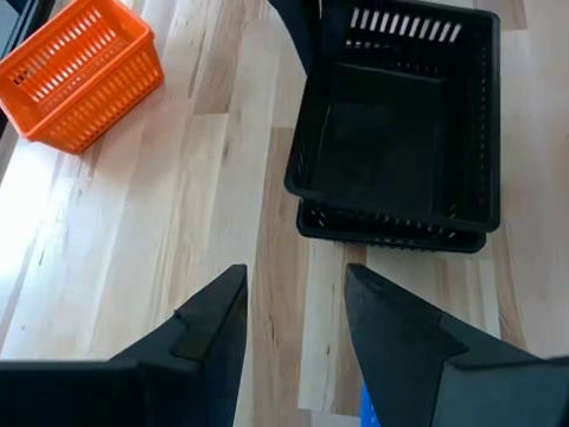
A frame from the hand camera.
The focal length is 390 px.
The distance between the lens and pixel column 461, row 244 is 235 mm.
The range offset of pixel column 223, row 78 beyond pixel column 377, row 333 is 307 mm.
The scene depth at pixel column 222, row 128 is 368 mm.
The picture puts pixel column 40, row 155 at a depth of 401 mm.
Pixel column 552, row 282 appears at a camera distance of 267 mm.
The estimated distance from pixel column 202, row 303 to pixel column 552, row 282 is 277 mm.
